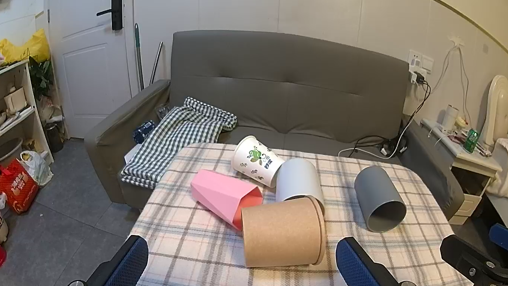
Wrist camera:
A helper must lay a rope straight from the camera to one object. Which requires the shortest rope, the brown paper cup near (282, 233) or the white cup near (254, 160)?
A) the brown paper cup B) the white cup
A) the brown paper cup
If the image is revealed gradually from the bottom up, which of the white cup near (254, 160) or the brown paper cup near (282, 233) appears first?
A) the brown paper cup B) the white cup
A) the brown paper cup
